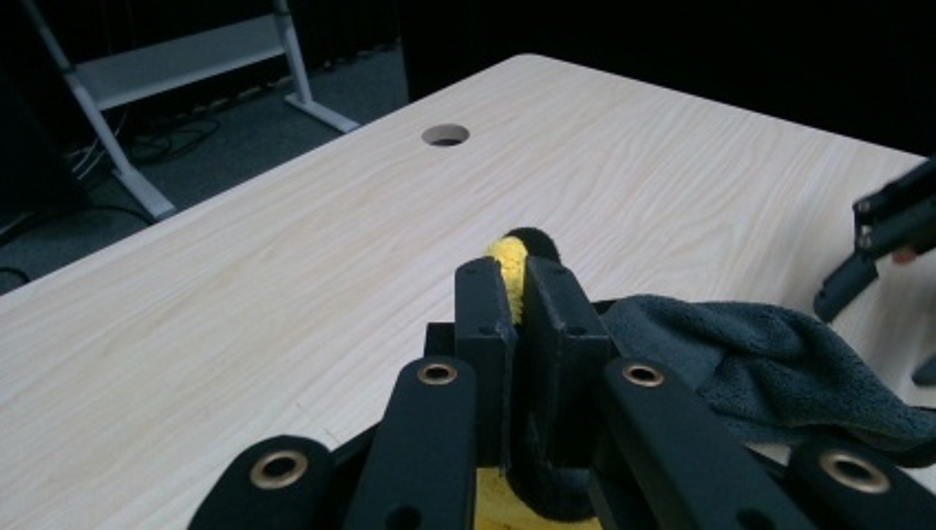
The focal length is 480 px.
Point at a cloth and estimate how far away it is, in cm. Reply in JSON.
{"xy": [778, 374], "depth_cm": 24.3}
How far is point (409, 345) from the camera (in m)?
0.304
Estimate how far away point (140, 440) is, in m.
0.261
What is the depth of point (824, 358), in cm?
23.7
